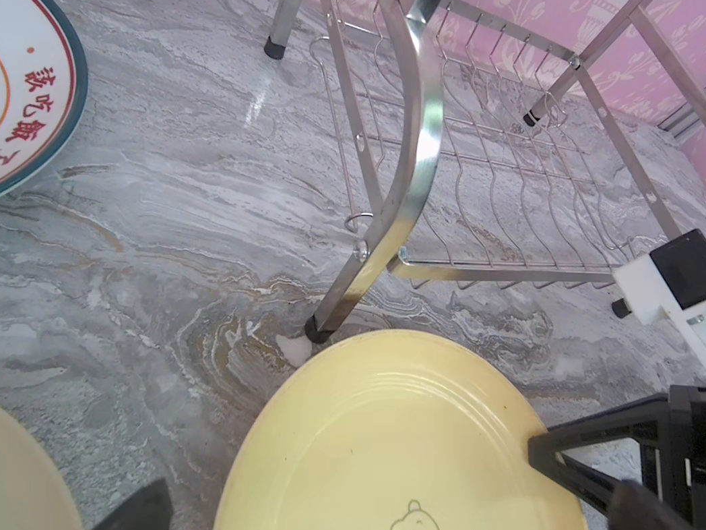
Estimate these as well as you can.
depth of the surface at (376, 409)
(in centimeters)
~25.0 centimeters
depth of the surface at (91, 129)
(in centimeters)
~27.3 centimeters
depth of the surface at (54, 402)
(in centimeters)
~20.6 centimeters
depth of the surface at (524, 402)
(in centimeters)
~26.9 centimeters
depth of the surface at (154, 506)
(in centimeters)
~9.3 centimeters
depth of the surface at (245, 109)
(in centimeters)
~33.3 centimeters
